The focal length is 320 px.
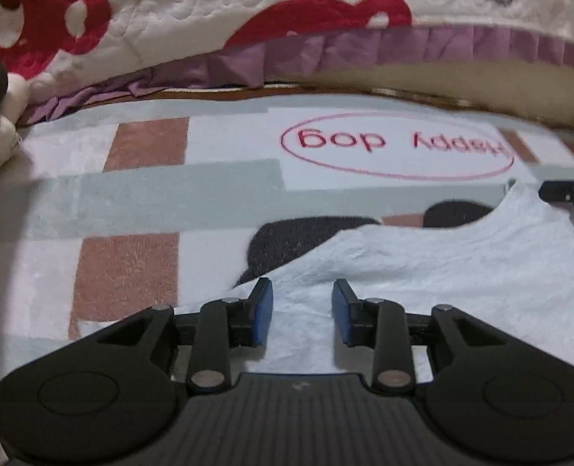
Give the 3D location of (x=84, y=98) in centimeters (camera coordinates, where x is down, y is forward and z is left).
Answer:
(-13.7, 26.3, 21.6)

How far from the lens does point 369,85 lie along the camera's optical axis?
319 mm

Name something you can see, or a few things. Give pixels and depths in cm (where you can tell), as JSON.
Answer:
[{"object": "red bear", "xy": [18, 5]}, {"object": "checked blanket", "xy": [124, 205], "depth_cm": 19.8}, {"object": "white garment", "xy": [444, 273], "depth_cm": 17.3}, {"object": "purple ruffle", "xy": [381, 45], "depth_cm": 28.0}, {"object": "quilted cream cover", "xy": [210, 1], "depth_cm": 22.2}]

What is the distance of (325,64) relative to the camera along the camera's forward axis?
0.960ft

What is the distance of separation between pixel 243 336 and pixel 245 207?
0.389ft

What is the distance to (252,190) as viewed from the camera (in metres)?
0.218

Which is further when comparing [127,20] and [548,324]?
[127,20]

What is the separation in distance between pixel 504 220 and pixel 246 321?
0.229 m

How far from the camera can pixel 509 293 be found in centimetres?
17.1

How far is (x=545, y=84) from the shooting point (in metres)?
0.322

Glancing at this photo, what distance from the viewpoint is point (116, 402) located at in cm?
5.0

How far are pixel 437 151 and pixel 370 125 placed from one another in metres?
0.069

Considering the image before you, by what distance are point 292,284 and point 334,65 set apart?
24.5cm

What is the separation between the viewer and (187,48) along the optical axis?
0.257 metres

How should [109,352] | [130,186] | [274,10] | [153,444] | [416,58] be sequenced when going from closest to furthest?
[153,444], [109,352], [130,186], [274,10], [416,58]

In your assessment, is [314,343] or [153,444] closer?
[153,444]

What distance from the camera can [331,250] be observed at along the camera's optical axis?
0.167 m

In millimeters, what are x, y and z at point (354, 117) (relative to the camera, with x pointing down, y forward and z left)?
(-111, 288, -64)
